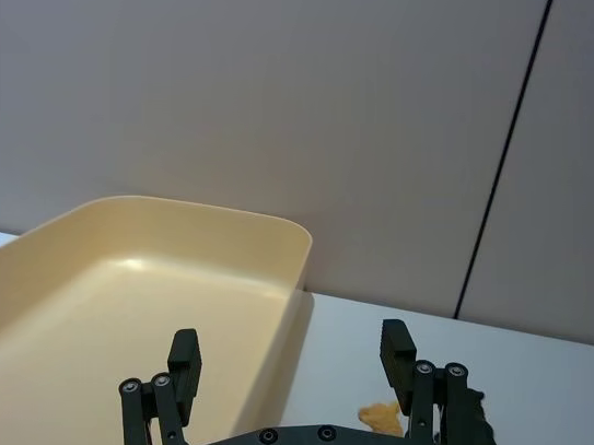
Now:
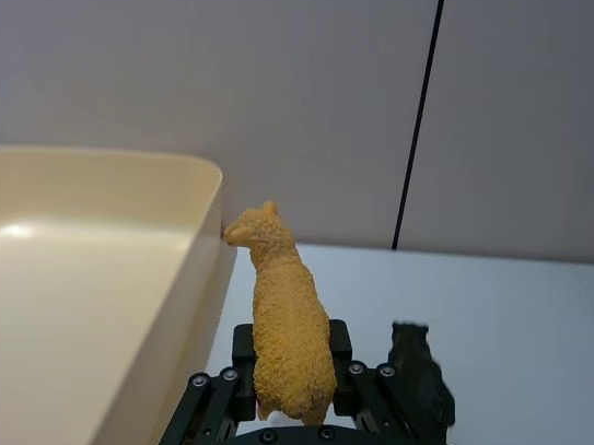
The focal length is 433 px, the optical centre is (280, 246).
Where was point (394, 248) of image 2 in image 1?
[455, 317]
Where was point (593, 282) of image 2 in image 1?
out of view
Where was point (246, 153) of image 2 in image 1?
[332, 220]
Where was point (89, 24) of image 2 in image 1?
[219, 108]
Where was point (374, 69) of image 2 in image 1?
[453, 163]
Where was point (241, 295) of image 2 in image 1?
[316, 343]
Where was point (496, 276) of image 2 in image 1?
[553, 355]
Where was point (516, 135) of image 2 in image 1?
[581, 229]
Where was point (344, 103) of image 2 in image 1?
[423, 187]
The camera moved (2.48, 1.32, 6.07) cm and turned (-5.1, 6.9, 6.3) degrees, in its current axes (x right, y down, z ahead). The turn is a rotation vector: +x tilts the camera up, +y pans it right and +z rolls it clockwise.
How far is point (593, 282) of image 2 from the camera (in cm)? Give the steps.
Same point in image 1: out of view, so can't triangulate
Depth by eye ≈ 38.5 cm
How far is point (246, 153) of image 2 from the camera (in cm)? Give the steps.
Same point in image 1: (332, 220)
Lens distortion: small
Corrected for the turn = (332, 220) rotated by (5.1, -6.9, -6.3) degrees = (275, 179)
Disparity in x = 275 - 246 = 29 px
Pixels from centre = 275 - 280 = -5 px
Depth = (focal length × move right - pixels from centre × move ahead) / disparity = (433 × 2.48 - (-5) × 6.07) / 29 = (1073.84 - (-30.35)) / 29 = 1104.19 / 29 = 38.1 cm
